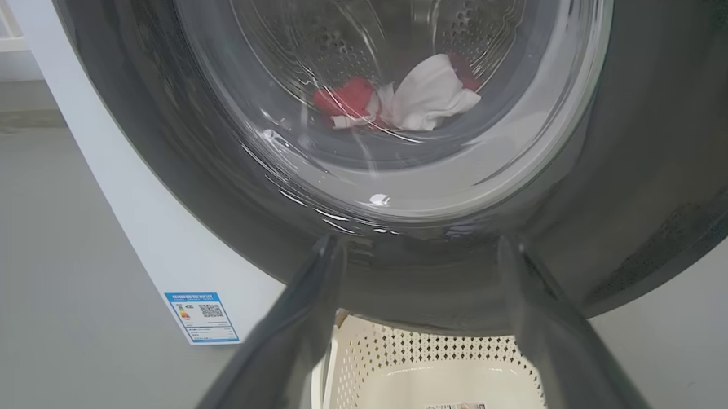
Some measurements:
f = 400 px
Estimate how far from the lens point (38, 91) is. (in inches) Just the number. 47.1
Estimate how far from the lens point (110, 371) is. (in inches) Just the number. 25.0
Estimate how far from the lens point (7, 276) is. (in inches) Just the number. 31.7
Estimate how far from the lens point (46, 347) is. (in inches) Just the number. 26.7
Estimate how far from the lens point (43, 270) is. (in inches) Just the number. 32.0
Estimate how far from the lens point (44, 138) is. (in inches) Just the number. 47.4
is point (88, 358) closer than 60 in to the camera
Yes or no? yes
